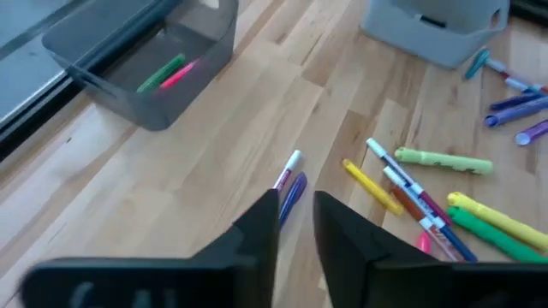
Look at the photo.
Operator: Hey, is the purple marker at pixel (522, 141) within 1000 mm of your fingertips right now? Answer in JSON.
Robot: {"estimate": true}
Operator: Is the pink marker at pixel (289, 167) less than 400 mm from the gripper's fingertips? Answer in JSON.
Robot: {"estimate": true}
